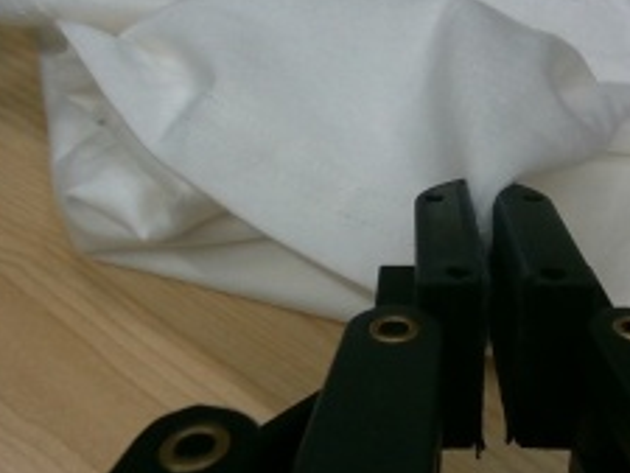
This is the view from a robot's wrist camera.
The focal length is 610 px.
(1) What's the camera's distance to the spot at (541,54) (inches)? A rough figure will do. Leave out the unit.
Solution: 5
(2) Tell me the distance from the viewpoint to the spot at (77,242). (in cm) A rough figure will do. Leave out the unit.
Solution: 18
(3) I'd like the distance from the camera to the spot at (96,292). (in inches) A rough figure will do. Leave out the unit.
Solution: 7
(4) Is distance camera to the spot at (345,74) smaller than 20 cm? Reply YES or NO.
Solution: YES
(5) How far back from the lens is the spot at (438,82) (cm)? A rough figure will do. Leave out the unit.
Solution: 13
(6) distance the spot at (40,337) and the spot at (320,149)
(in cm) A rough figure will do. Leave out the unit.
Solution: 10
